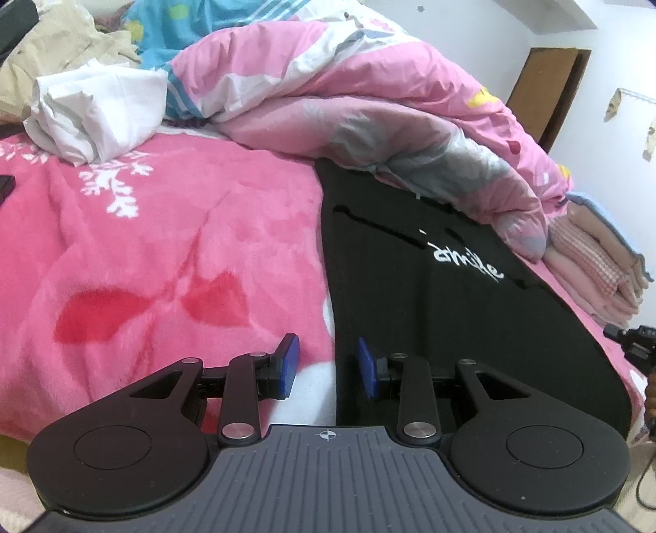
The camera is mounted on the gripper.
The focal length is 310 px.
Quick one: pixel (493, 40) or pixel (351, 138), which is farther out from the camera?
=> Pixel (493, 40)
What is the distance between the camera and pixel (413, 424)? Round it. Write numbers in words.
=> Six centimetres
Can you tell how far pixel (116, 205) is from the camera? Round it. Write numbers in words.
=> Nineteen centimetres
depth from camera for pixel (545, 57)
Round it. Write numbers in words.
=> One hundred sixty-one centimetres
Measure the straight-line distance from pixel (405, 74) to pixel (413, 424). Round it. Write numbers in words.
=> Fifty-five centimetres
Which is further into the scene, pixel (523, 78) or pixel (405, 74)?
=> Pixel (523, 78)
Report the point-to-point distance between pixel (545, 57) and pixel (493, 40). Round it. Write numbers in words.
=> Forty-nine centimetres
